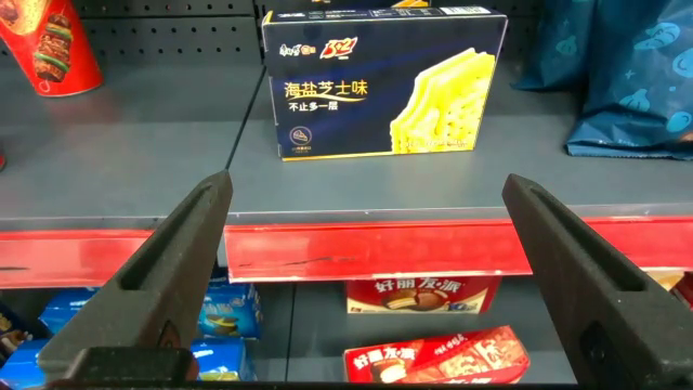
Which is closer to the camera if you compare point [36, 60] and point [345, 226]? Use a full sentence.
Depth-wise, of point [36, 60] and point [345, 226], the nearer is point [345, 226].

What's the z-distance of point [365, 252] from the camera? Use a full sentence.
The camera sees point [365, 252] at a depth of 9.3 in.

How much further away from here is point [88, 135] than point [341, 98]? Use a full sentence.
The depth gap between point [341, 98] and the farther point [88, 135] is 2.6 in.

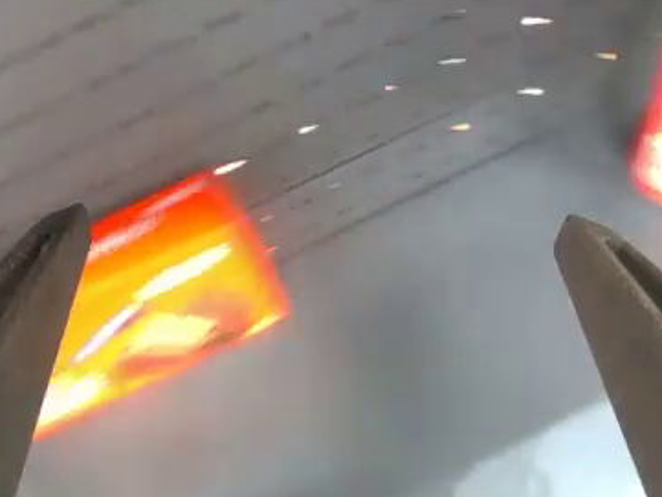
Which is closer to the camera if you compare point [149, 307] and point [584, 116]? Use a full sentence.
Depth-wise, of point [149, 307] and point [584, 116], the nearer is point [149, 307].

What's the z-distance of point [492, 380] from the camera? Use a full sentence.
The camera sees point [492, 380] at a depth of 12.3 in.

